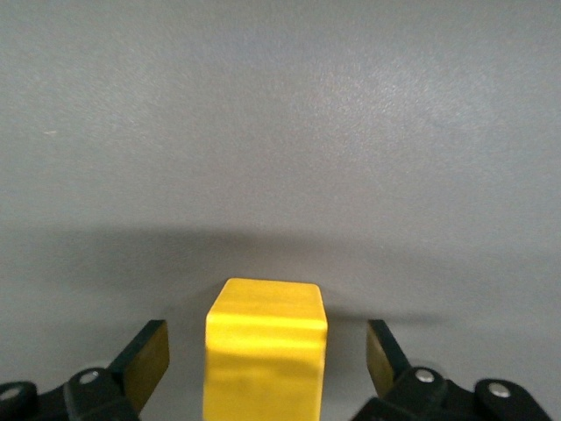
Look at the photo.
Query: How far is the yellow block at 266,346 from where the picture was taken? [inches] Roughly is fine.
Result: Depth: 5 inches.
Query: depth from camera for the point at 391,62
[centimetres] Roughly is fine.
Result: That's 17 centimetres.
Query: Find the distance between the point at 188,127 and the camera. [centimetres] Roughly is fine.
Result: The point at 188,127 sits about 18 centimetres away.
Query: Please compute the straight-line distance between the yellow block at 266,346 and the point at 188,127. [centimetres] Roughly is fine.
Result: My estimate is 11 centimetres.
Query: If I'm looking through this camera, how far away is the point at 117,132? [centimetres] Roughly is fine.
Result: It's about 18 centimetres away.
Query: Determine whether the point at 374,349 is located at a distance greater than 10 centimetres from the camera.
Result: yes
